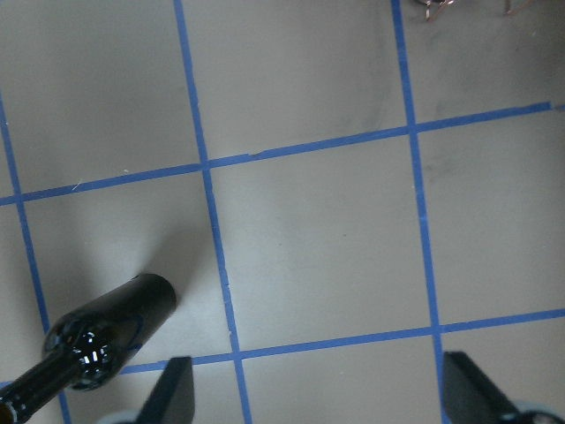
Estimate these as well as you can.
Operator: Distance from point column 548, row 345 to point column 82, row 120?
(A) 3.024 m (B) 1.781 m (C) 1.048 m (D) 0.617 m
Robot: (D) 0.617 m
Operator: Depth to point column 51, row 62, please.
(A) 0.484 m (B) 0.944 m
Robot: (A) 0.484 m
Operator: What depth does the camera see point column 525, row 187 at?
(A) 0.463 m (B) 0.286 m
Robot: (A) 0.463 m
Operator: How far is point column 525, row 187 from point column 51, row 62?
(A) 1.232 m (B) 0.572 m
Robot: (B) 0.572 m
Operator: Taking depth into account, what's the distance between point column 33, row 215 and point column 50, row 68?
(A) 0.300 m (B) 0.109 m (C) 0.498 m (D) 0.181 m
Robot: (D) 0.181 m
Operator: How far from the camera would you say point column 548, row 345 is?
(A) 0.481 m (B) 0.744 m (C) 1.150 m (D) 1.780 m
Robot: (A) 0.481 m
